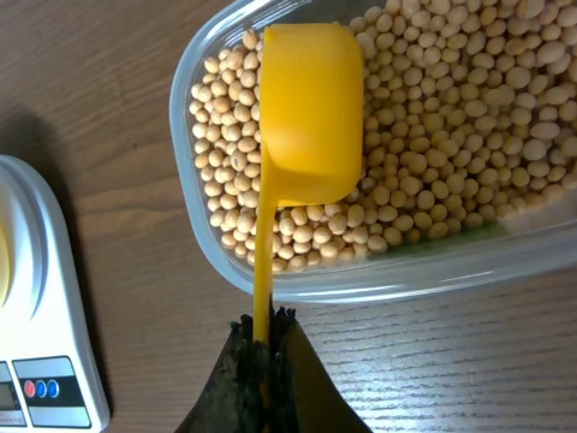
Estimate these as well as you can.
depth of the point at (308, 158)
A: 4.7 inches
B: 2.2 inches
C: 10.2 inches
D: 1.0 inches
A
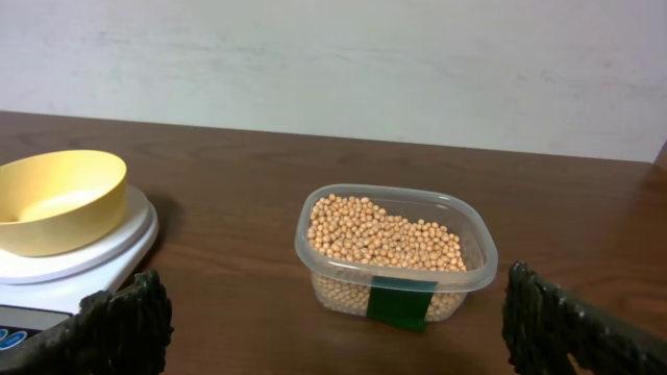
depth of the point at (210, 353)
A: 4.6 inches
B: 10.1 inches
B
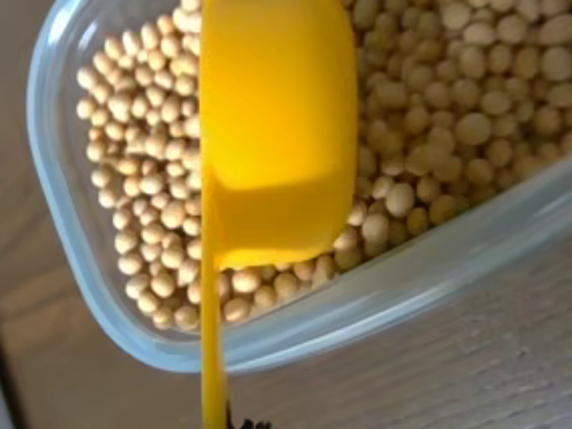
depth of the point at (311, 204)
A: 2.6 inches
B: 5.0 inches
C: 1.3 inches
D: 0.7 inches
B
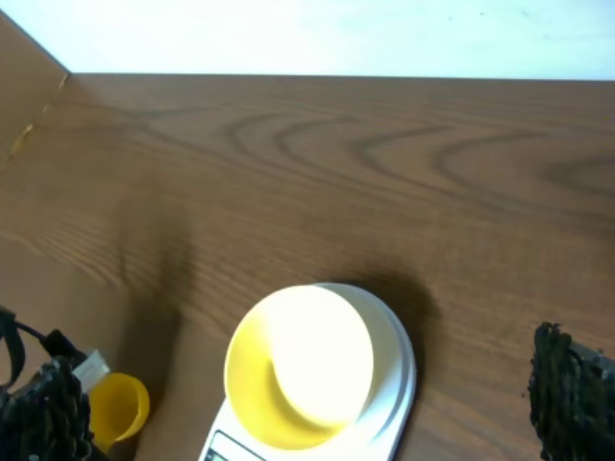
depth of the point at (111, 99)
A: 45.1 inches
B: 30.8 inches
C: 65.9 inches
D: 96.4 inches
B
